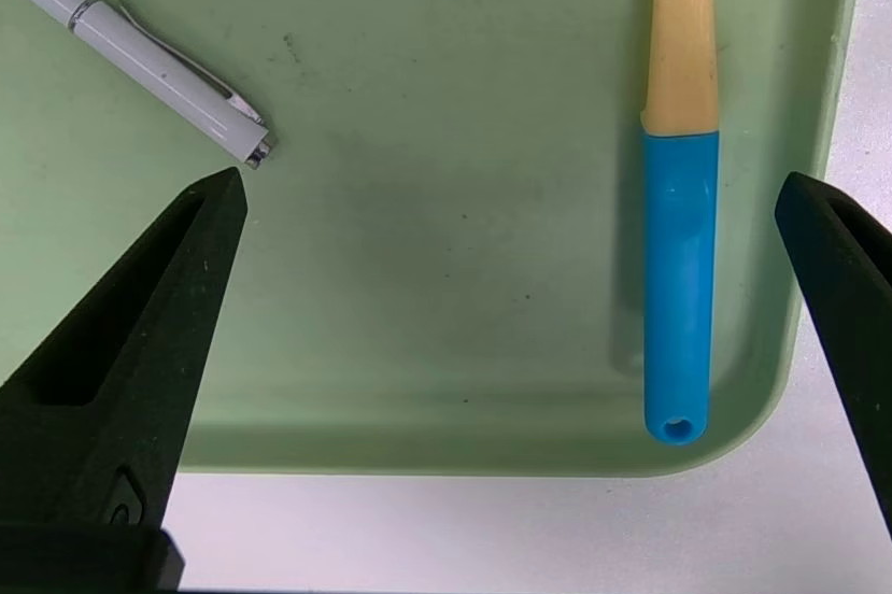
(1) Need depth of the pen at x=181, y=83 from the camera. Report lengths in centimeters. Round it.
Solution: I'd estimate 15 cm.
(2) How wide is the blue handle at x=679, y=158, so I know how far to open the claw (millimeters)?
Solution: Roughly 14 mm.
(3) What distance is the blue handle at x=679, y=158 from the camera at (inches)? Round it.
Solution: Its depth is about 5 in.
